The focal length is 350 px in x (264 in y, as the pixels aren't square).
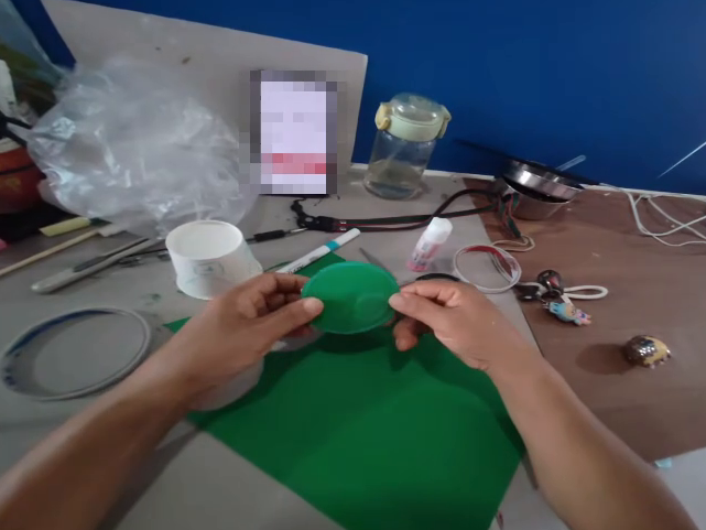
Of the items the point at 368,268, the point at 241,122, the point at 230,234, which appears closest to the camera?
the point at 368,268

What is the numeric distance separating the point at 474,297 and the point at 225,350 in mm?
169

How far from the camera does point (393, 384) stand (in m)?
0.31

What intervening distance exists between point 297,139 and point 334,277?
62.7 cm

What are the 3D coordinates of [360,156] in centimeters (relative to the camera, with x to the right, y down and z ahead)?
(1.2, -20.9, 50.1)

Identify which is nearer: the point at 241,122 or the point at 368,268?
the point at 368,268

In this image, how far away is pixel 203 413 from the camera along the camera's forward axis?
0.963 ft

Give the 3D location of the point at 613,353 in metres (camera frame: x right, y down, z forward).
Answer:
(0.284, 0.131, 0.343)

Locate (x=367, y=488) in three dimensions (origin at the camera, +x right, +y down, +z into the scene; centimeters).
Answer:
(1.3, 20.6, 26.3)

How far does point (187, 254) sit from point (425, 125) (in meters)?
0.28

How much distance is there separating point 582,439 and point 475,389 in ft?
0.32

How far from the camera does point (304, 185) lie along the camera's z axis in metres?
0.45

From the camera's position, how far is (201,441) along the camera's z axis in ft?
0.93

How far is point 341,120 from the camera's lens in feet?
1.37

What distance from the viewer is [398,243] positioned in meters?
0.42

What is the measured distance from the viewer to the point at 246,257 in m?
0.33

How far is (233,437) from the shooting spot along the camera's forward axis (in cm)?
28.2

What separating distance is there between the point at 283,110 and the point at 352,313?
0.69 meters

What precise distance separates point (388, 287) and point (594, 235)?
39.3cm

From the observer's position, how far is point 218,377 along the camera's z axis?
0.24 meters

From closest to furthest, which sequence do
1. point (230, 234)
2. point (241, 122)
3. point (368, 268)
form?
point (368, 268) < point (230, 234) < point (241, 122)
